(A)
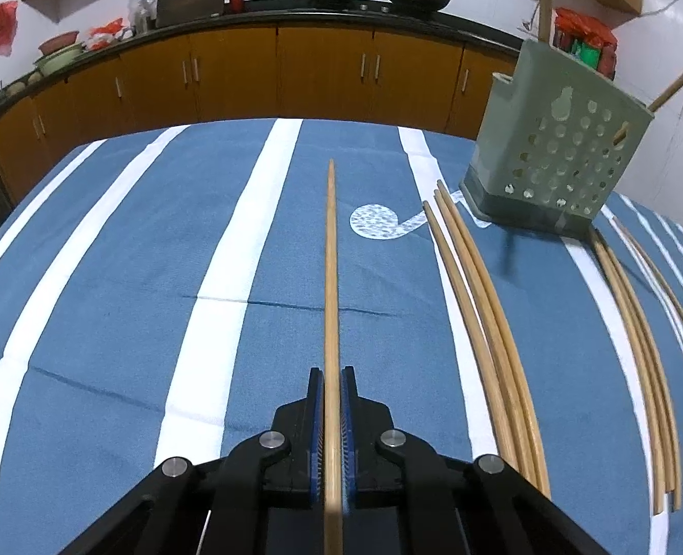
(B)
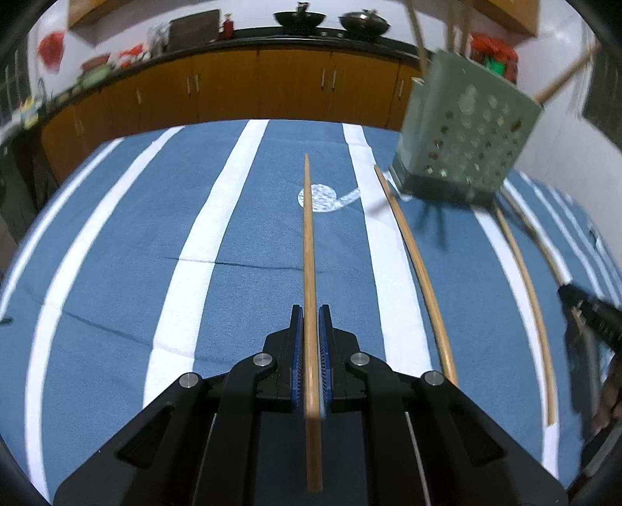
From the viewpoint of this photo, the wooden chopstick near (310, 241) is 6.4 inches away.
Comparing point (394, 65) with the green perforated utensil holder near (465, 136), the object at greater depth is point (394, 65).
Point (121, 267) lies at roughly 5.4 inches from the camera.
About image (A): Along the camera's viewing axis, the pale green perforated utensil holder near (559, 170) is 7.3 inches out.
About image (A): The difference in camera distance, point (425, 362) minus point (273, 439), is 2.6 inches.
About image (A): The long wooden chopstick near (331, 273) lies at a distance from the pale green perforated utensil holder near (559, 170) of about 7.3 inches.
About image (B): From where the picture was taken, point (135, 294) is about 5.0 inches away.
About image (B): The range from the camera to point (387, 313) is 5.3 inches.
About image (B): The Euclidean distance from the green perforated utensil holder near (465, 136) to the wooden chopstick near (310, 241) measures 6.5 inches.
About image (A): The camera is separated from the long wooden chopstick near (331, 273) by 6.6 inches.
